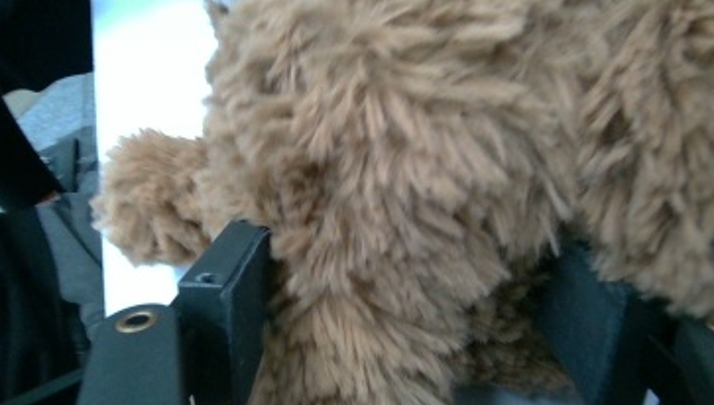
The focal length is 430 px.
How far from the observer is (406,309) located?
8.3 cm

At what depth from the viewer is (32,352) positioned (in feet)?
0.846

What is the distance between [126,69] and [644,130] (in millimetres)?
298

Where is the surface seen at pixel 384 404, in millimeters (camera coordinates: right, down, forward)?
(5, 39, 83)

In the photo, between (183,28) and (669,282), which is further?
(183,28)

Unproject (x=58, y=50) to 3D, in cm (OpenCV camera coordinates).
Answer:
(-80.6, -41.1, 115.0)

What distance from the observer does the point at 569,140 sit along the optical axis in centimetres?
7.6

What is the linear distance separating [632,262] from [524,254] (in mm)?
18

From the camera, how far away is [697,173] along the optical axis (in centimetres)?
7.0

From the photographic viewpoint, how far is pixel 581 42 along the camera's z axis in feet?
0.248

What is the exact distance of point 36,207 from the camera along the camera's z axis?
0.365 m

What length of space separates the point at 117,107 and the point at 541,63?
0.256 metres

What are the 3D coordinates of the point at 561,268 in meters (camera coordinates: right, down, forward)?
(0.040, 0.013, 0.083)

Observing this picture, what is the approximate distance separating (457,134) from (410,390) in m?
0.050

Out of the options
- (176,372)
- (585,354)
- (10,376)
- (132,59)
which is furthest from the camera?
(132,59)

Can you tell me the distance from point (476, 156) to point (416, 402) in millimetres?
49

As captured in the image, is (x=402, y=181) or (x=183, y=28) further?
(x=183, y=28)

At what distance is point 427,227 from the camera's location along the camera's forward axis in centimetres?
8.1

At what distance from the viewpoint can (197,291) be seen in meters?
0.072

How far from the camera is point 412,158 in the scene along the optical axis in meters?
0.079

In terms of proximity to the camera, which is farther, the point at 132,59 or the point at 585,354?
the point at 132,59

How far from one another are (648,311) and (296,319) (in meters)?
0.064

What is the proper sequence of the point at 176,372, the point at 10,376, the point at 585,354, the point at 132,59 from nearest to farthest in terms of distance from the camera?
the point at 176,372 < the point at 585,354 < the point at 10,376 < the point at 132,59
